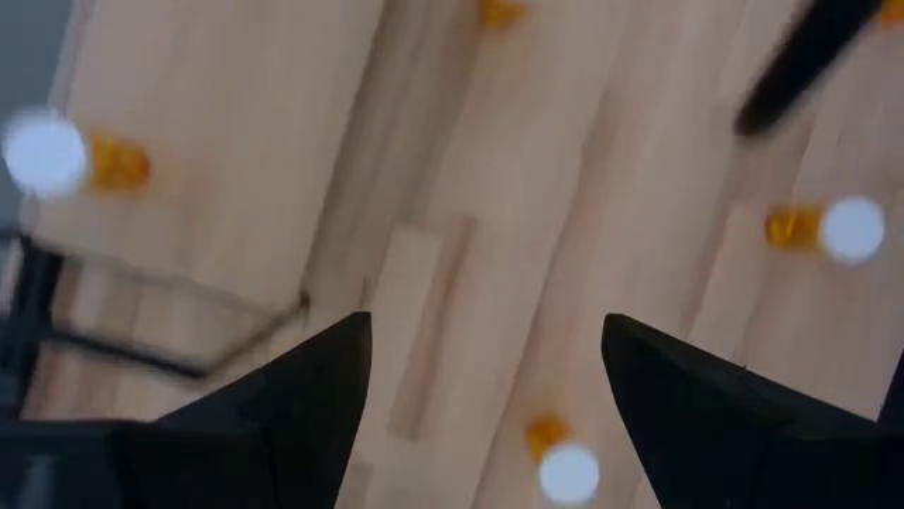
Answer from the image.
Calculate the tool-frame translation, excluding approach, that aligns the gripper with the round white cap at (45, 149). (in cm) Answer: left by 24.5 cm; up by 2.6 cm
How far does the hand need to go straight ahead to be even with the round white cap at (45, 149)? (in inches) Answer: 6.6 in
